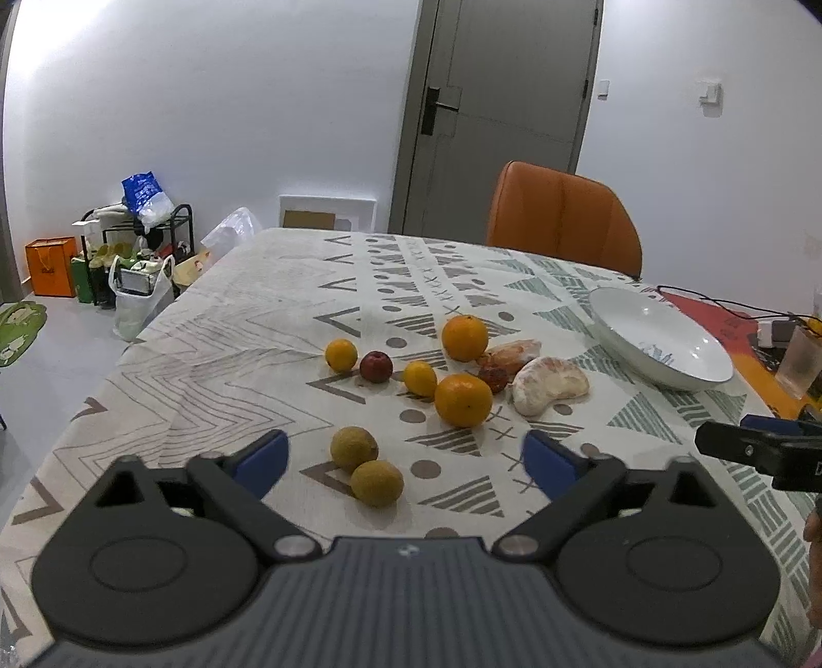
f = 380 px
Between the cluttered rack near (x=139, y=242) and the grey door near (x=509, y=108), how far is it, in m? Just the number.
1.882
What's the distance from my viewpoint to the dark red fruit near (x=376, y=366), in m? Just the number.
0.282
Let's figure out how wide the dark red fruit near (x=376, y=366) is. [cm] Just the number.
2.6
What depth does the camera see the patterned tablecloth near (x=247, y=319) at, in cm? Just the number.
32.8
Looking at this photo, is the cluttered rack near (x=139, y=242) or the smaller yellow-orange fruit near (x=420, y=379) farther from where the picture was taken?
cluttered rack
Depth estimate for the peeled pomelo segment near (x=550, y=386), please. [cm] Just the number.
29.4
